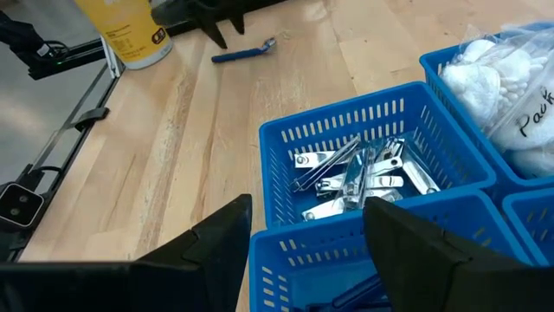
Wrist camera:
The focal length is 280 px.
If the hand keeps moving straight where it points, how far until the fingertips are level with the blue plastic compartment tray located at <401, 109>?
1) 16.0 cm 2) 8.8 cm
1
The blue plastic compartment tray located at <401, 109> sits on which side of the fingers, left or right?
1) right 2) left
1
